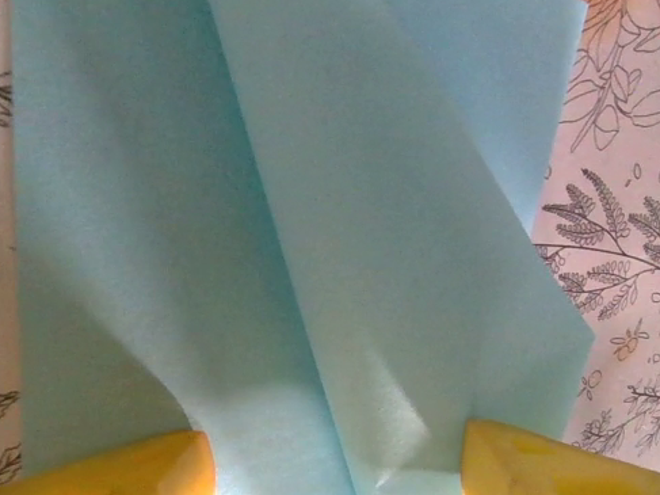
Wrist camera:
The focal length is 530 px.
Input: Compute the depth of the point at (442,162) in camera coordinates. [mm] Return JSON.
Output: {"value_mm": 90}
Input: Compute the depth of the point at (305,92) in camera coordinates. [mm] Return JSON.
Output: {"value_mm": 79}
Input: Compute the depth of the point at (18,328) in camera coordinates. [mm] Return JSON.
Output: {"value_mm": 71}
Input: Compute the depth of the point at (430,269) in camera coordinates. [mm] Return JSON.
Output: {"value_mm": 95}
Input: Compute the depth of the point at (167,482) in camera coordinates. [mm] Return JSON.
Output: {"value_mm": 73}
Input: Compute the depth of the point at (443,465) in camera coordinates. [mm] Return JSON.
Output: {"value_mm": 106}
